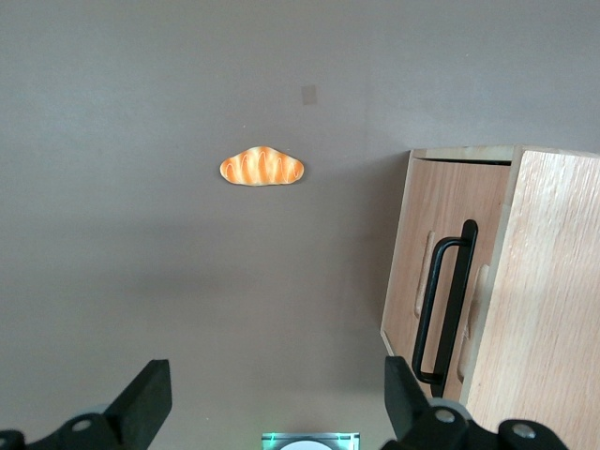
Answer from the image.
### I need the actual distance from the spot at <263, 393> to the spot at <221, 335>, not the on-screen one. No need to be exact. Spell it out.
fourteen centimetres

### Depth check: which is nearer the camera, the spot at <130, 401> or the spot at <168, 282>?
the spot at <130, 401>

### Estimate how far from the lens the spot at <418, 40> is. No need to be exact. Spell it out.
fifty-eight centimetres

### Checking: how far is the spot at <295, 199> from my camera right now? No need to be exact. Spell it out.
sixty-three centimetres

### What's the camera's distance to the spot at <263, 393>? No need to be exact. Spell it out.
seventy centimetres

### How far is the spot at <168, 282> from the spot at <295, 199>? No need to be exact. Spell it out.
twenty-eight centimetres

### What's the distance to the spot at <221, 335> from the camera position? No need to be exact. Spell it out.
sixty-eight centimetres

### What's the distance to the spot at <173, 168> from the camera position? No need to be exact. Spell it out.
sixty-two centimetres

